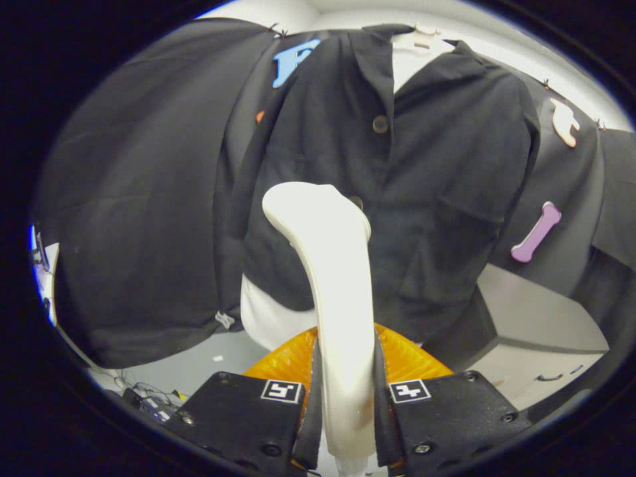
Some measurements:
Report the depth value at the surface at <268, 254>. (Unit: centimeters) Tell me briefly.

The camera sees the surface at <268, 254> at a depth of 30.9 centimeters.

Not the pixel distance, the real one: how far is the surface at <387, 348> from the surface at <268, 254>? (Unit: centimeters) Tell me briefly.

The Euclidean distance from the surface at <387, 348> to the surface at <268, 254> measures 23.9 centimeters.

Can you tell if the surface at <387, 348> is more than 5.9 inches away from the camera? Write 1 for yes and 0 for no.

0

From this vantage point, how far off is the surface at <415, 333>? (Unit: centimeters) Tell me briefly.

Relative to the camera, the surface at <415, 333> sits at a depth of 25.6 centimeters.

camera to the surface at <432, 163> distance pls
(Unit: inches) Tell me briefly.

The surface at <432, 163> appears at a camera distance of 8.4 inches.

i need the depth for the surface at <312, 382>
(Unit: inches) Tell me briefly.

The estimated depth of the surface at <312, 382> from the camera is 2.9 inches.

